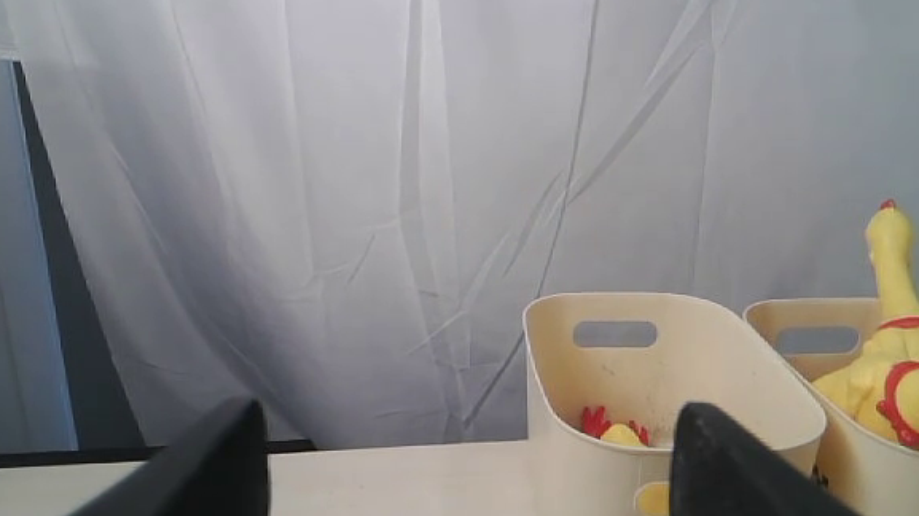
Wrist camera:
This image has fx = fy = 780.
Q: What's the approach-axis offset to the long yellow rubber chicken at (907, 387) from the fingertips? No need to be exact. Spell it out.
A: thirty centimetres
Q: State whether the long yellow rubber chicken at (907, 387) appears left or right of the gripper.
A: right
